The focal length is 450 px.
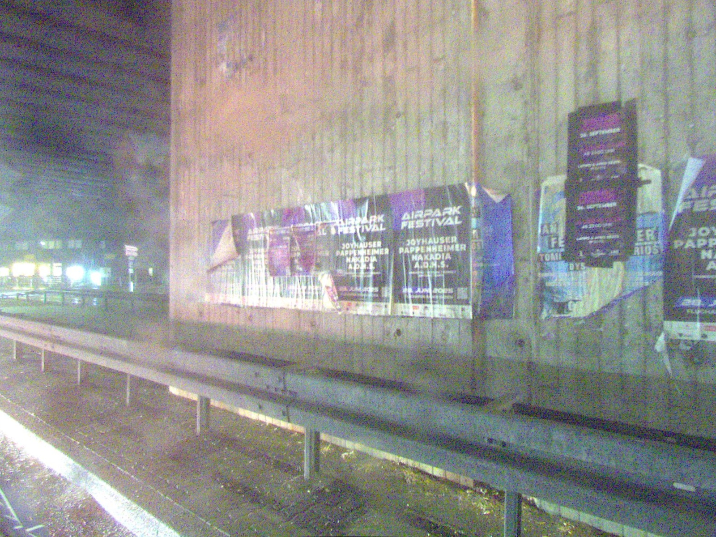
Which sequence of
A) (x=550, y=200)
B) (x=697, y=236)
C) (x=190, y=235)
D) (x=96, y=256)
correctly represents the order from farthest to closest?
(x=96, y=256)
(x=190, y=235)
(x=550, y=200)
(x=697, y=236)

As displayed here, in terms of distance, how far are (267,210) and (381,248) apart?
4.12ft

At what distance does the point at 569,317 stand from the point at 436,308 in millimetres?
796

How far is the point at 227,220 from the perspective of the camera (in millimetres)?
4351

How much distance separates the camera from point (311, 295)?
3605mm

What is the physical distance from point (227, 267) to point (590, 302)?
319 centimetres

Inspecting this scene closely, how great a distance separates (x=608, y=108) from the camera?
2297 millimetres

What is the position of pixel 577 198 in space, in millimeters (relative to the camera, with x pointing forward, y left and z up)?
(2413, -1178, 368)

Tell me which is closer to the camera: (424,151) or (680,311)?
(680,311)

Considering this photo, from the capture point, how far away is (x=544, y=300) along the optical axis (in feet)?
8.27

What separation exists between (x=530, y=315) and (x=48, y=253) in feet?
223

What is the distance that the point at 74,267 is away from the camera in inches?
2213

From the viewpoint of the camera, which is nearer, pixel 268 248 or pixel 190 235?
pixel 268 248

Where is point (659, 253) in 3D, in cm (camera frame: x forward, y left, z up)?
(218, -146, 7)

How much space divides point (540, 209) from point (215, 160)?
10.6ft

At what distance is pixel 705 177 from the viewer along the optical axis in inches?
81.0

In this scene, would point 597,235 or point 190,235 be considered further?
point 190,235

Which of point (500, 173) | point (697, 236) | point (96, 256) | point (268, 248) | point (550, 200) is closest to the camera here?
point (697, 236)

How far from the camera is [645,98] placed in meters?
2.21

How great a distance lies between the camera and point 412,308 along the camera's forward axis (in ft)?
9.90

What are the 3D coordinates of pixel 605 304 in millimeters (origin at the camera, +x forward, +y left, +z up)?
(2303, -1268, -180)

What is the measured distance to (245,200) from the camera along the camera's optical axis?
4165 millimetres

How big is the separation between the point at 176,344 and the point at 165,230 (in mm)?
4422
